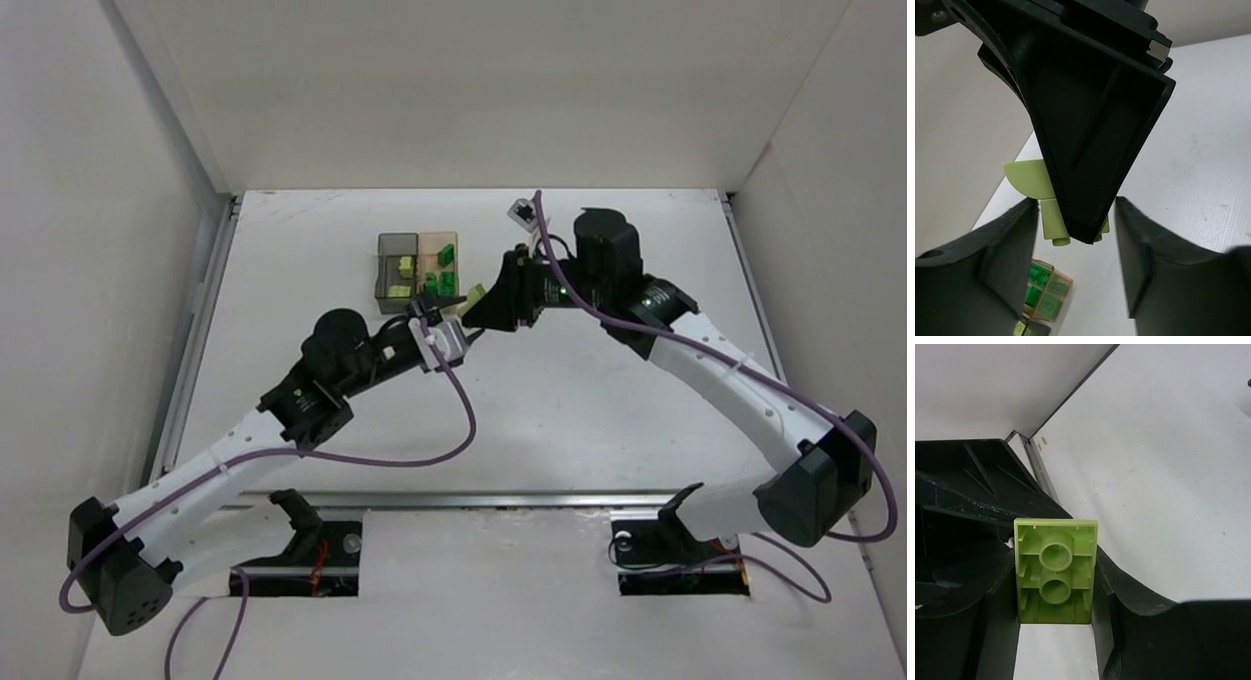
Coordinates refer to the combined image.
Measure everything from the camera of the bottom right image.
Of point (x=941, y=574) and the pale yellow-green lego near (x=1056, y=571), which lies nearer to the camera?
the pale yellow-green lego near (x=1056, y=571)

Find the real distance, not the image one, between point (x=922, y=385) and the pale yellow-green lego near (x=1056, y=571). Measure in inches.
26.0 in

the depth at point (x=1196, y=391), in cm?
46.2 cm

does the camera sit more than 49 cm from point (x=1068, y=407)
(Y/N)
Y

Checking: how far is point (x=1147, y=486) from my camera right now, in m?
0.469 m

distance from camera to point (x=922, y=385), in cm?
58.7 cm

